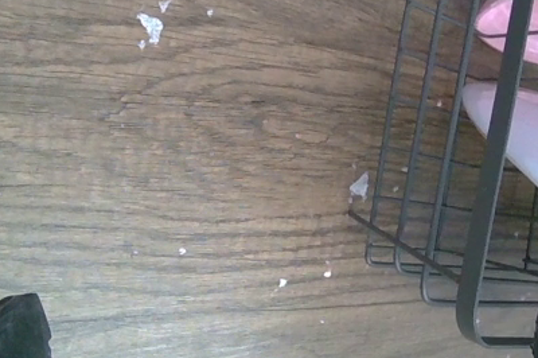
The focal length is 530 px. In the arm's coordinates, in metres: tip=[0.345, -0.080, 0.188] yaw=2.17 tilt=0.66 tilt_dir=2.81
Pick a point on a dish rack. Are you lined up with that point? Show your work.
Dish rack: pixel (475, 252)
Where the gripper would land, going straight down: (89, 189)
Gap right in the picture ≈ 0.140 m
Gap up in the picture ≈ -0.027 m
Picture right, in the arm's axes = (cos(yaw), sin(yaw)) = (cos(2.17), sin(2.17)) = (-0.564, 0.826)
Picture up, in the arm's axes = (-sin(yaw), cos(yaw)) = (-0.826, -0.564)
Move = gap right * picture right + gap up * picture up = 0.140 * (-0.564, 0.826) + (-0.027) * (-0.826, -0.564) = (-0.057, 0.131) m
New position = tip + move = (0.345, -0.080) + (-0.057, 0.131) = (0.288, 0.051) m
Length of the move = sqrt((-0.057)^2 + 0.131^2) = 0.143 m
Lined up (within 0.02 m)? 0.143 >= 0.02, so no
